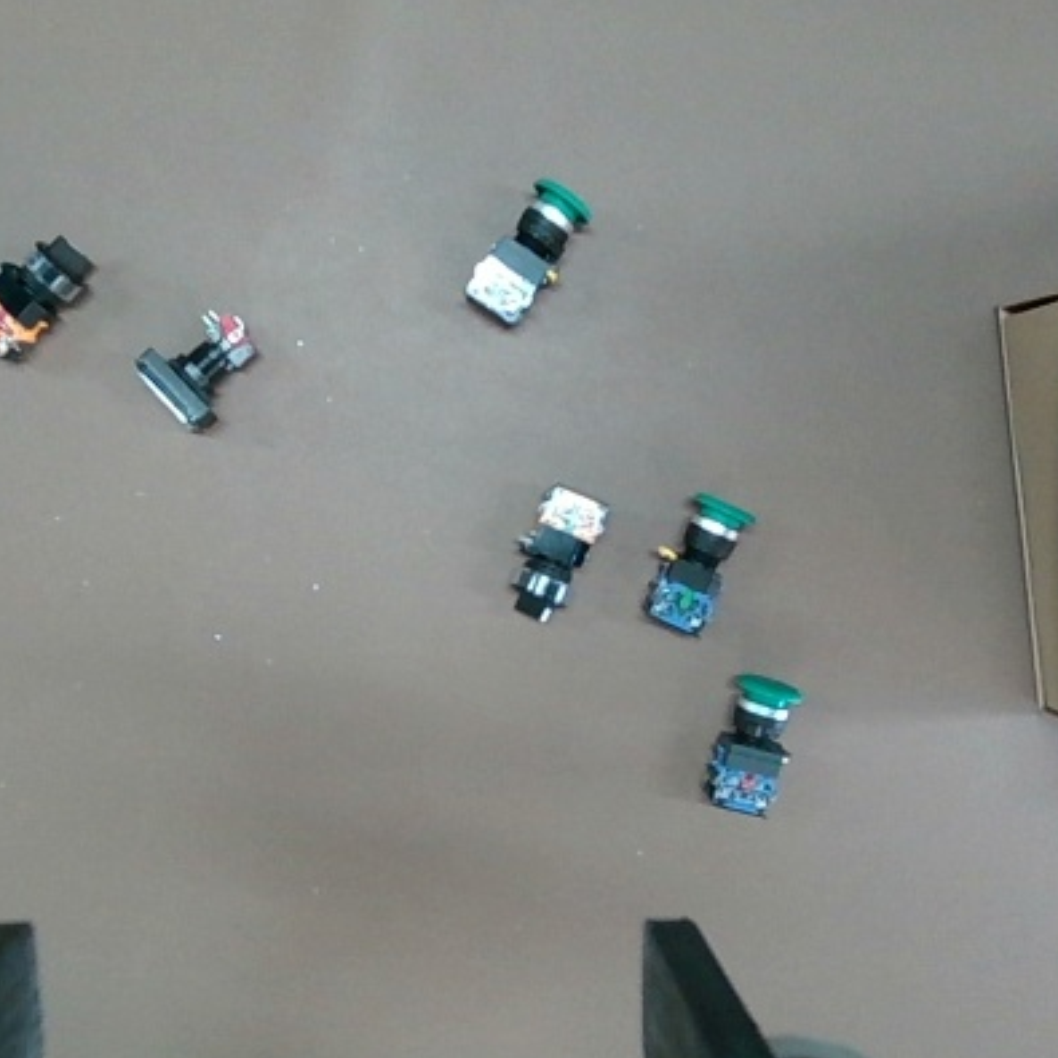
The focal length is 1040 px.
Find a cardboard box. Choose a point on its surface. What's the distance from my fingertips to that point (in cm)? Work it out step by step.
Where the fingertips would meet: at (340, 954), depth ≈ 16.4 cm
Cardboard box: at (1040, 333), depth ≈ 56.4 cm
Ahead = object depth − fingertip depth = 56.4 − 16.4 = 40.0 cm
Right of the fingertips ≈ 35.8 cm
Down from the fingertips ≈ -19.4 cm
Total distance = √(ahead² + right² + down²) = √(40.0² + 35.8² + (-19.4)²) = 57.1 cm
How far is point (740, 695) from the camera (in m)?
0.628
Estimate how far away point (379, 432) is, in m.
0.621
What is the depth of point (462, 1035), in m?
0.655
